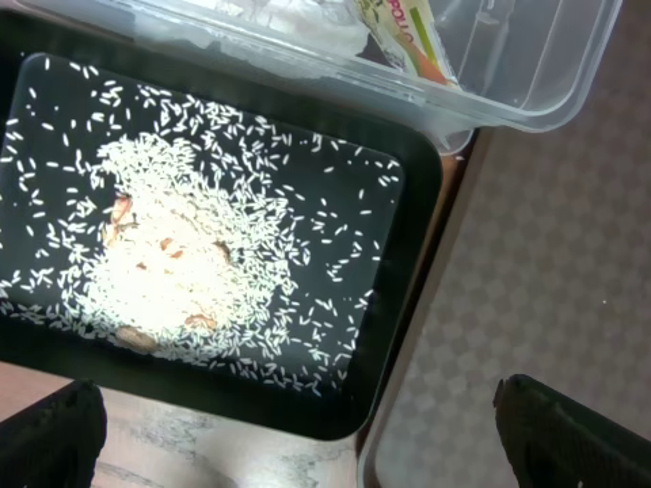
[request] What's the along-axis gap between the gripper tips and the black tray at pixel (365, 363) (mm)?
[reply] 151
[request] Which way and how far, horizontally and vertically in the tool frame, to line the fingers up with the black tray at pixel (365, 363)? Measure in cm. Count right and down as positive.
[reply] 4.5, 12.2
